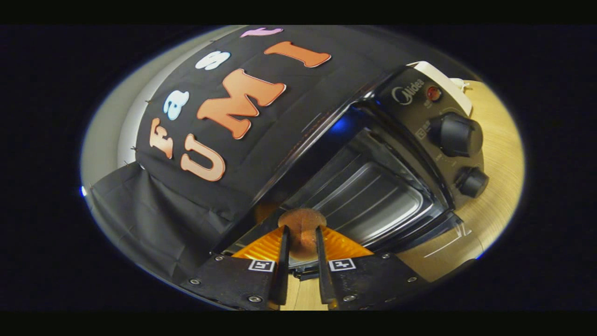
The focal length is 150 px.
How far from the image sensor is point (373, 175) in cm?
20.2
